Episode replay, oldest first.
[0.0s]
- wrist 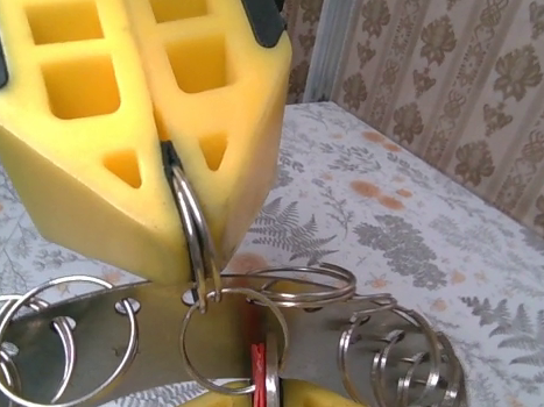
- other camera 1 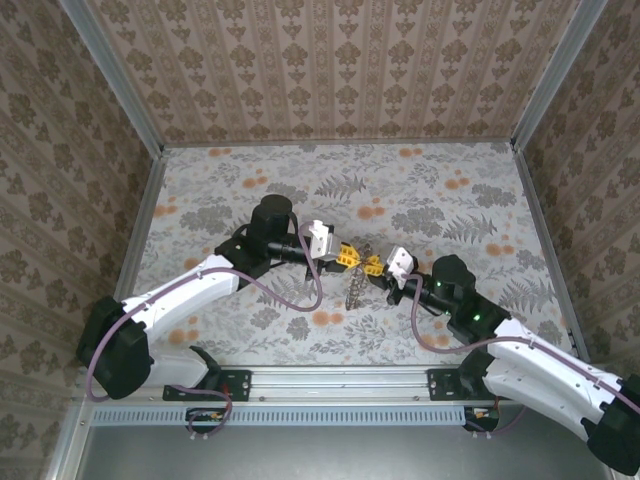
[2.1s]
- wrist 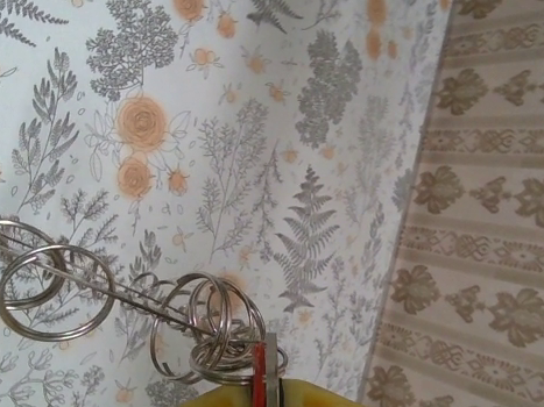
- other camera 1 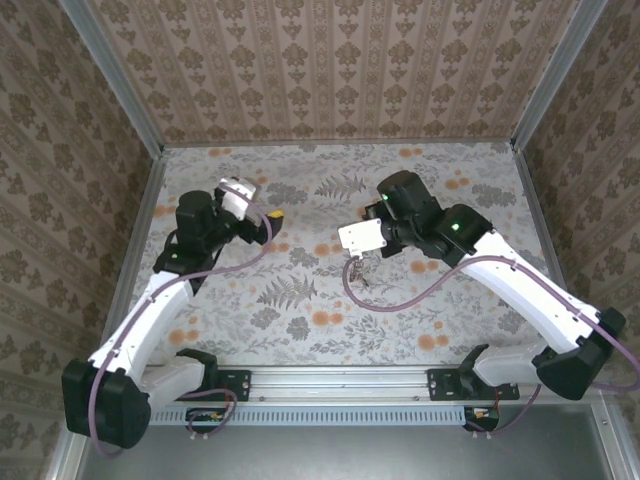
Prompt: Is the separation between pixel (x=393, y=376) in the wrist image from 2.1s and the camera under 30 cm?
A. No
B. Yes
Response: A.

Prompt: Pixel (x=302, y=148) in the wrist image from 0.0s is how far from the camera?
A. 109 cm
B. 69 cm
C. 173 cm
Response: B.

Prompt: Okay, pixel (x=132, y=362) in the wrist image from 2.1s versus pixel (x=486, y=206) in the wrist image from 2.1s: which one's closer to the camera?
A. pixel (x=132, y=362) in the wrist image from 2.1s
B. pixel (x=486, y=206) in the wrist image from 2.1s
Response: A.

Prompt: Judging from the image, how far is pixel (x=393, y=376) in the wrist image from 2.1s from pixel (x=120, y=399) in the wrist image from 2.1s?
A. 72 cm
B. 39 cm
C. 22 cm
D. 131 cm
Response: B.

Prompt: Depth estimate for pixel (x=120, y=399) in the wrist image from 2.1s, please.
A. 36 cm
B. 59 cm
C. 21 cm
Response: A.

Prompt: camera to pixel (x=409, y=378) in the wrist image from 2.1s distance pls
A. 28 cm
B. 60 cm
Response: B.

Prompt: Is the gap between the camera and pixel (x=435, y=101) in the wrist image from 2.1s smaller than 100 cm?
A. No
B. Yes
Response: B.

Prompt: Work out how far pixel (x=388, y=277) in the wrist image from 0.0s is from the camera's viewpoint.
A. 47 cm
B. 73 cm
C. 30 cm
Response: A.

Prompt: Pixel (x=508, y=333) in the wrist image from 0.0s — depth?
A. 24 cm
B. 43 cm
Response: B.

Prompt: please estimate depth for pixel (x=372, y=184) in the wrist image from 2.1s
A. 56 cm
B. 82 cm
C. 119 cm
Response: A.

